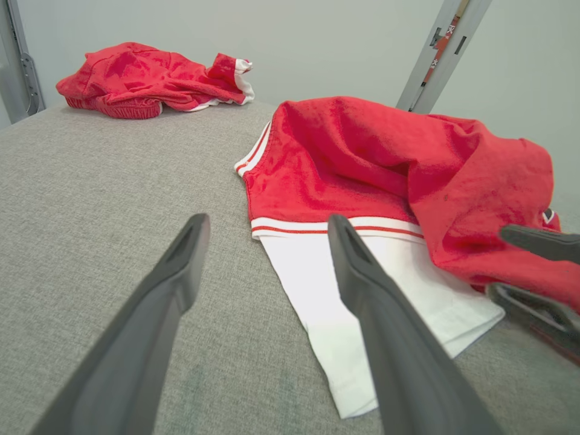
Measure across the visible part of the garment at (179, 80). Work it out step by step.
True span ≈ 21.4 cm
Endpoints: (61, 80), (244, 80)
Span in the image = 244 - 61 = 183 px
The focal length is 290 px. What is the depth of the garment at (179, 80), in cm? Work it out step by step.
Depth = focal length * true span / span in the image = 290 * 21.4 / 183 = 33.9 cm
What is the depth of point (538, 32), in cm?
54.1
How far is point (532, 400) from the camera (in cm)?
16.8
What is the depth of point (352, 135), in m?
0.248
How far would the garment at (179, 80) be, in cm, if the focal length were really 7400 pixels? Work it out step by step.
Depth = focal length * true span / span in the image = 7400 * 21.4 / 183 = 865.4 cm
